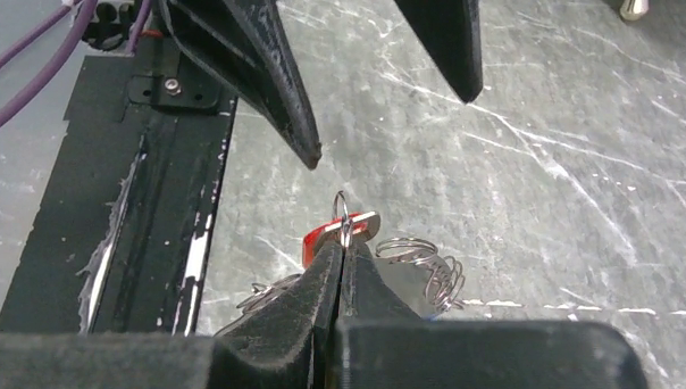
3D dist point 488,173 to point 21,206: 0.341 m.
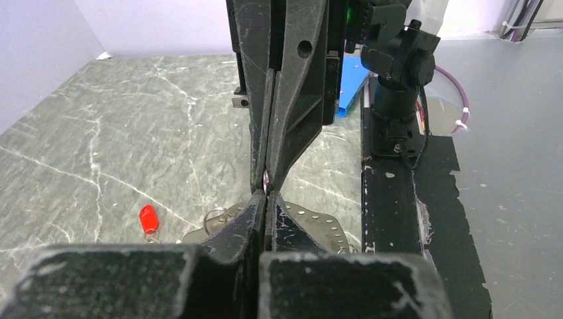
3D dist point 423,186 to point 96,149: 0.533 m.
